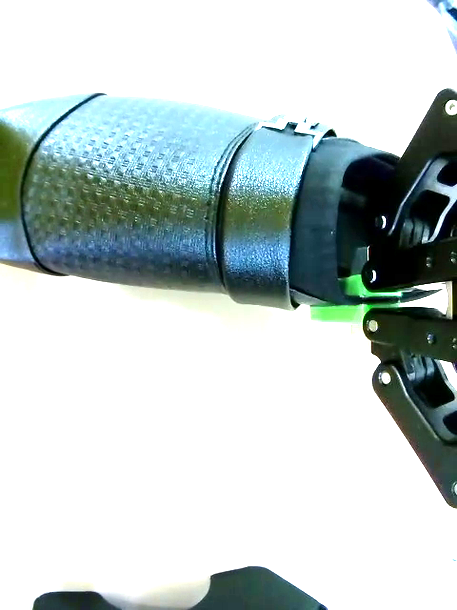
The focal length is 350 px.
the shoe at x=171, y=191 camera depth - 4 in
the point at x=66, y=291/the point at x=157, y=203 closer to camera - the point at x=157, y=203
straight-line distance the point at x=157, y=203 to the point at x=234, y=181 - 1 in
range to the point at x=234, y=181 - 4 in
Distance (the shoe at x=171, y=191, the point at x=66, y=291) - 4 in
